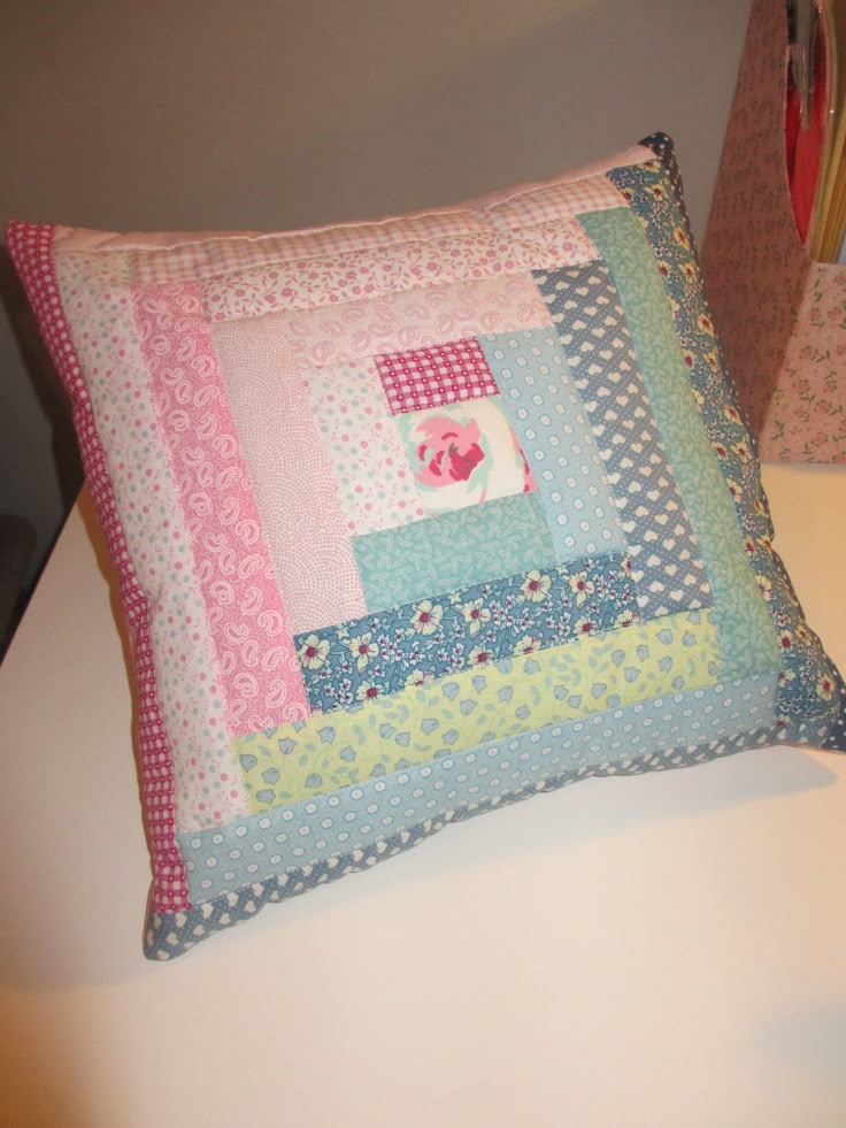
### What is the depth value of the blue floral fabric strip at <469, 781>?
676 mm.

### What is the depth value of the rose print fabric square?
675 mm.

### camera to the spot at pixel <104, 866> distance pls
720 mm.

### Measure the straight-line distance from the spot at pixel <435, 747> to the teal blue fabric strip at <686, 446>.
230 mm.

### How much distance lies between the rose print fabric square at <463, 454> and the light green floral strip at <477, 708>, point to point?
141 mm.

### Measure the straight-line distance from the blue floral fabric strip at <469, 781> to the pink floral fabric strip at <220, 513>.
203 mm.

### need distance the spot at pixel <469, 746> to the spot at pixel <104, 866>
236 mm.

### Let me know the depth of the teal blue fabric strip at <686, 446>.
708 mm.

